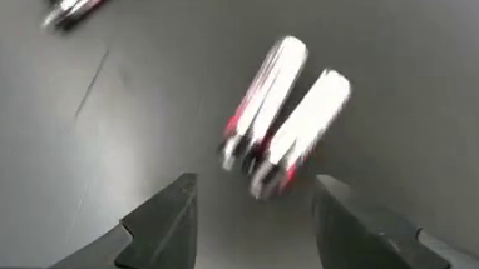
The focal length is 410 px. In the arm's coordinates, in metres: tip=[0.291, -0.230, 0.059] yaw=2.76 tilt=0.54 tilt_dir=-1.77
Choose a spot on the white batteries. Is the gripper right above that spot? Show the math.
White batteries: pixel (310, 121)
Going straight down, the gripper lands at: (260, 197)
Offset right in the picture: about 0.020 m
Offset up in the picture: about 0.028 m
Picture right, in the arm's axes = (cos(yaw), sin(yaw)) = (cos(2.76), sin(2.76)) = (-0.928, 0.372)
Picture up, in the arm's axes = (-sin(yaw), cos(yaw)) = (-0.372, -0.928)
Move = offset right * picture right + offset up * picture up = 0.020 * (-0.928, 0.372) + 0.028 * (-0.372, -0.928) = (-0.029, -0.019) m
Target = tip + move = (0.291, -0.230) + (-0.029, -0.019) = (0.262, -0.249) m
Length of the move = sqrt((-0.029)^2 + (-0.019)^2) = 0.035 m
Lined up (within 0.02 m)? 0.035 >= 0.02, so no
